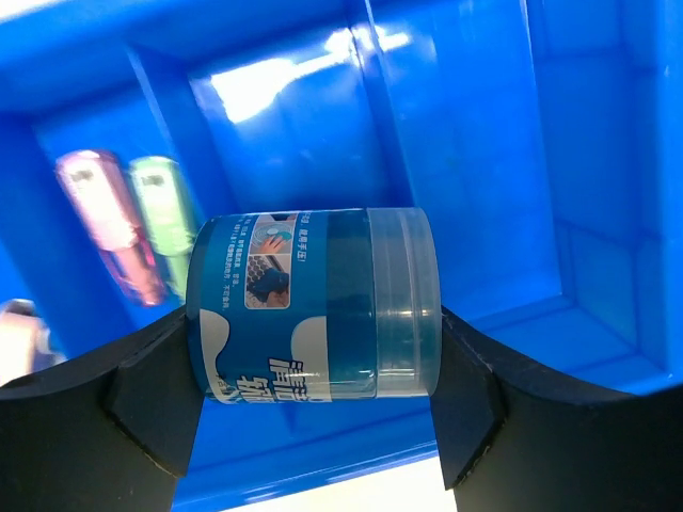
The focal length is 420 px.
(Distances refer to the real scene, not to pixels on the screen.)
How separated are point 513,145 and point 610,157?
52 millimetres

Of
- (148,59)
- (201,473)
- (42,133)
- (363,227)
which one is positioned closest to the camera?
(201,473)

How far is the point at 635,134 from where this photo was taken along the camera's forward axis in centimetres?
15.2

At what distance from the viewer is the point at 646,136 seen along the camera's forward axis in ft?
0.484

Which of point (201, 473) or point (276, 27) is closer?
point (201, 473)

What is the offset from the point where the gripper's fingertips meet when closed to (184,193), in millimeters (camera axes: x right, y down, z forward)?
(-67, -49, 54)

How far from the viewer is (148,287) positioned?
219 millimetres

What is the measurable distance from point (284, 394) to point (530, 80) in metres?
0.186

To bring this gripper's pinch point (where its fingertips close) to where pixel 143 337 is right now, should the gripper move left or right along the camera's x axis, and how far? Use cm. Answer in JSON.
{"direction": "left", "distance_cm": 4.0}

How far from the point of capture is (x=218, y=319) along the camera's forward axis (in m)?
0.112

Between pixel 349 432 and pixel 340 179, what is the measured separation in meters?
0.123

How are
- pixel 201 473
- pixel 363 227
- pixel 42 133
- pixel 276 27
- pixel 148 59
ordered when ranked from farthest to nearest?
1. pixel 42 133
2. pixel 276 27
3. pixel 148 59
4. pixel 363 227
5. pixel 201 473

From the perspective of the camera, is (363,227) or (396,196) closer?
(363,227)

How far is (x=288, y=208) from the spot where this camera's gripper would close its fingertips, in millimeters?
83

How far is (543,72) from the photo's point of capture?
194 mm

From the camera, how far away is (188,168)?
0.159 m

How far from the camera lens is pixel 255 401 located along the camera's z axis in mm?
121

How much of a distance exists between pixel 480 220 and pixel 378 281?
0.135 m

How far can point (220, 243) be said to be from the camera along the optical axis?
0.121m

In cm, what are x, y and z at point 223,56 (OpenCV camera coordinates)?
(-5.0, -9.2, 18.8)

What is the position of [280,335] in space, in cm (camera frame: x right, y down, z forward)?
(-1.4, 2.0, 11.1)

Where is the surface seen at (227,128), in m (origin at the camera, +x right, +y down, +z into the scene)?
(-0.051, -0.064, 0.203)

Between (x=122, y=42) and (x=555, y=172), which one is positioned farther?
(x=555, y=172)

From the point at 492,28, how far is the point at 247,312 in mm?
175

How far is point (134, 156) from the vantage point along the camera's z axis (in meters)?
0.205

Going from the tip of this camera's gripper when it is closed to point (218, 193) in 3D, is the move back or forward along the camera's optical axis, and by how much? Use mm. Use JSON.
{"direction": "forward", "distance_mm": 37}
